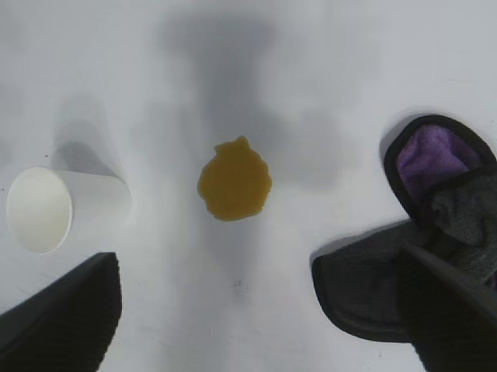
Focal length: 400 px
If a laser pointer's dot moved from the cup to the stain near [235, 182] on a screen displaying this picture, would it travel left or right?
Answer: right
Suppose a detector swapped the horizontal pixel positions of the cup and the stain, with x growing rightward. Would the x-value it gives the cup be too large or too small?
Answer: too large
